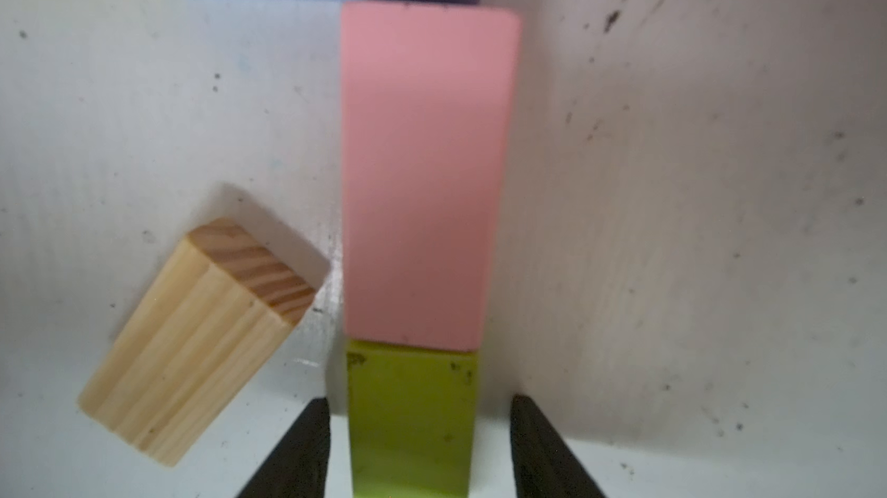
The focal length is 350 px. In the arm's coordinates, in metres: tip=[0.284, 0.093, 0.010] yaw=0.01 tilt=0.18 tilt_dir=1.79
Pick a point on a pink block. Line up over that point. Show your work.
Pink block: pixel (428, 58)
Going straight down, the gripper lands at: (416, 423)
Gap right in the picture ~ 0.001 m
Gap up in the picture ~ 0.084 m
Picture right, in the arm's axes = (cos(yaw), sin(yaw)) = (cos(0.01), sin(0.01)) = (1.000, 0.010)
Picture up, in the arm's axes = (-sin(yaw), cos(yaw)) = (-0.010, 1.000)
Move = gap right * picture right + gap up * picture up = 0.001 * (1.000, 0.010) + 0.084 * (-0.010, 1.000) = (0.000, 0.084) m
New position = tip + move = (0.284, 0.093) + (0.000, 0.084) = (0.284, 0.177) m
Distance to move = sqrt(0.000**2 + 0.084**2) = 0.084 m
Lined up before moving (within 0.02 m)? 0.084 >= 0.02, so no
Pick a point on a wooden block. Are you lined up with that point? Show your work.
Wooden block: pixel (225, 303)
Going straight down, the gripper lands at: (416, 423)
Gap right in the picture ~ -0.044 m
Gap up in the picture ~ 0.037 m
Picture right, in the arm's axes = (cos(yaw), sin(yaw)) = (cos(0.01), sin(0.01)) = (1.000, 0.010)
Picture up, in the arm's axes = (-sin(yaw), cos(yaw)) = (-0.010, 1.000)
Move = gap right * picture right + gap up * picture up = -0.044 * (1.000, 0.010) + 0.037 * (-0.010, 1.000) = (-0.044, 0.037) m
New position = tip + move = (0.284, 0.093) + (-0.044, 0.037) = (0.240, 0.130) m
Distance to move = sqrt((-0.044)**2 + 0.037**2) = 0.057 m
Lined up (within 0.02 m)? 0.057 >= 0.02, so no
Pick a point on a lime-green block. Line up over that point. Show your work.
Lime-green block: pixel (410, 387)
Going straight down, the gripper lands at: (416, 423)
Gap right in the picture ~ -0.002 m
Gap up in the picture ~ 0.022 m
Picture right, in the arm's axes = (cos(yaw), sin(yaw)) = (cos(0.01), sin(0.01)) = (1.000, 0.010)
Picture up, in the arm's axes = (-sin(yaw), cos(yaw)) = (-0.010, 1.000)
Move = gap right * picture right + gap up * picture up = -0.002 * (1.000, 0.010) + 0.022 * (-0.010, 1.000) = (-0.002, 0.022) m
New position = tip + move = (0.284, 0.093) + (-0.002, 0.022) = (0.282, 0.115) m
Distance to move = sqrt((-0.002)**2 + 0.022**2) = 0.022 m
Lined up before moving (within 0.02 m)? 0.022 >= 0.02, so no
